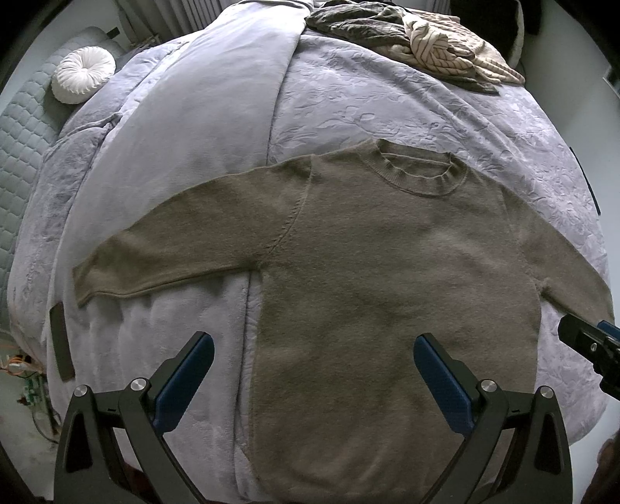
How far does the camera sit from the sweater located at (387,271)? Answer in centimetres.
27.6 centimetres

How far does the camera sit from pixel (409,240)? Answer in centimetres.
28.5 centimetres

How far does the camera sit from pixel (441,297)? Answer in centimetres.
25.9 centimetres

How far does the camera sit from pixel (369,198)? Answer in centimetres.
30.7 centimetres

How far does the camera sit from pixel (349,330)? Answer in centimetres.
25.9 centimetres

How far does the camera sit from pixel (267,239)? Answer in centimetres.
29.6 centimetres

